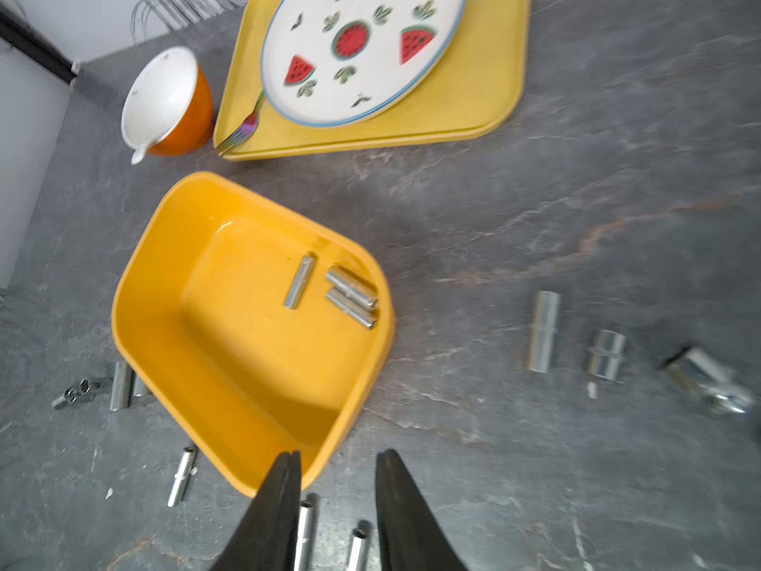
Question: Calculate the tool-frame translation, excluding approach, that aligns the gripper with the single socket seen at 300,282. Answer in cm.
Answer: 3.4 left, 3.4 down

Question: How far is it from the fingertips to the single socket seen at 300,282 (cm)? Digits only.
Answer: 19.2

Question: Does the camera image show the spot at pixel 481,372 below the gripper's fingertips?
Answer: no

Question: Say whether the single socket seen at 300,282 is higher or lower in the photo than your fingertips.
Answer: higher

